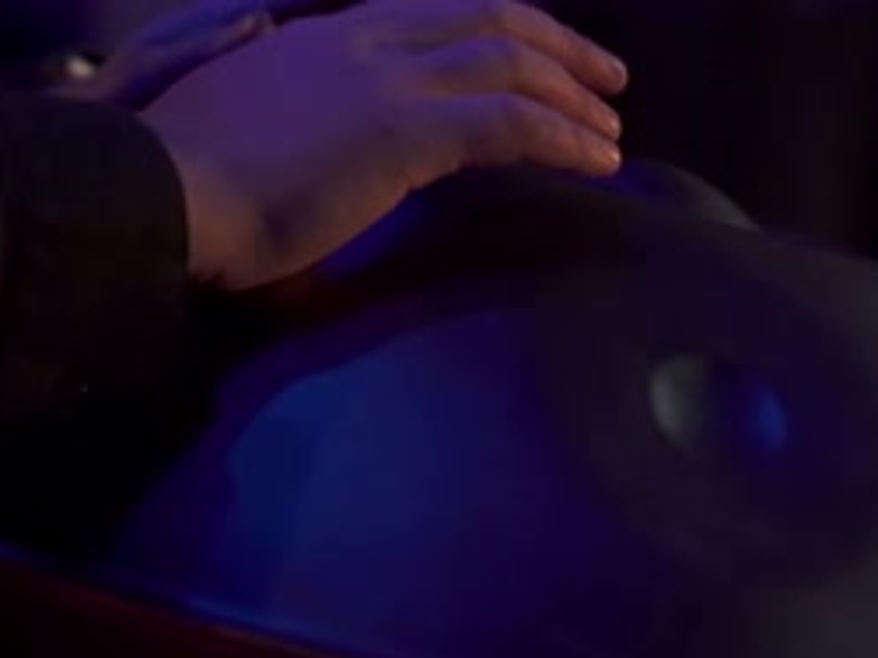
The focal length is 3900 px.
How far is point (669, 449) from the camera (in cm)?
128.3
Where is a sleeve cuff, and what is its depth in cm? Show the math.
Pixel: (92, 243)
Edges: (50, 99), (134, 390)
Apparent size = sqrt((134 - 50)^2 + (390 - 99)^2) = 303 px
Physical size: about 10.2 cm
Depth = focal length * physical size / apparent size = 3900 * 10.2 / 303 = 131.3 cm
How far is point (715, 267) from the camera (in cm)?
135.9
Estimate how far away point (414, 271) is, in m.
1.356
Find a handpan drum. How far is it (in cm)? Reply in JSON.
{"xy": [624, 603], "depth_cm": 123.8}
